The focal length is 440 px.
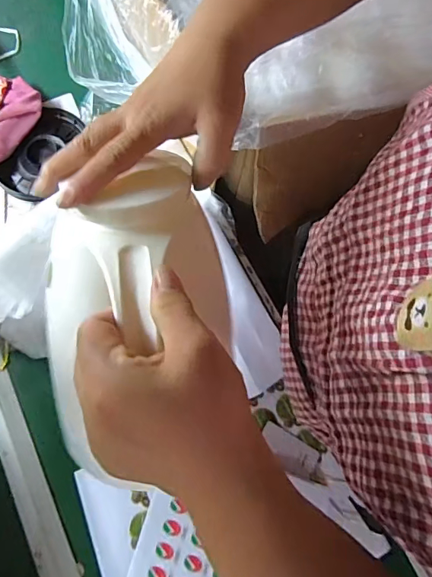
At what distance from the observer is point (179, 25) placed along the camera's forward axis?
0.453 m

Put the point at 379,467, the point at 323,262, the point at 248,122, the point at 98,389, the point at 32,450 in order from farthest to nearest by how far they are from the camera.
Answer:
the point at 32,450
the point at 248,122
the point at 323,262
the point at 379,467
the point at 98,389

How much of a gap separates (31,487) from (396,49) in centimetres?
63.9

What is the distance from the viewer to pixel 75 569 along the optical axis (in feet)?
1.791

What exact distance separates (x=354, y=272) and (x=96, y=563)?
1.457 feet

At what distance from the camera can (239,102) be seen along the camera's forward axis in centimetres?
25.7

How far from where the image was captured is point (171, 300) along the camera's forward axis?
240mm

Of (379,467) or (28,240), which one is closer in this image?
(379,467)

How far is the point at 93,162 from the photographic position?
0.819 ft

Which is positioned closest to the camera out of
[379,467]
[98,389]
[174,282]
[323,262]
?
[98,389]

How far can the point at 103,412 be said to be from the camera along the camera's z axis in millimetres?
216

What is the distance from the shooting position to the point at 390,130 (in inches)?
21.61

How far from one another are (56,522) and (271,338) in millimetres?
321

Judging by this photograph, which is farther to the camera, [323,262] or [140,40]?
[140,40]

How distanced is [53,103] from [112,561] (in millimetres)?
602

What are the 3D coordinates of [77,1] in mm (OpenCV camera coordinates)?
(-215, -444, 594)

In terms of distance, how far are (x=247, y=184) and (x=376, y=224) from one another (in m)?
0.310

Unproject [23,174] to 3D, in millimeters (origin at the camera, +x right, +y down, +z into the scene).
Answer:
(-275, -164, 591)

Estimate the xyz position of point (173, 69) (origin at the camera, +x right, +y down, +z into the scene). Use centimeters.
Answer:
(-2.7, -14.2, 25.9)

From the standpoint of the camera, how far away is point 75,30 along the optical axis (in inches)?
23.12

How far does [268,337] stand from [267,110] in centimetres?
27.6

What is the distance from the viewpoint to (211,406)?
22.2 cm

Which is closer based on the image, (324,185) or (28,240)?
(28,240)
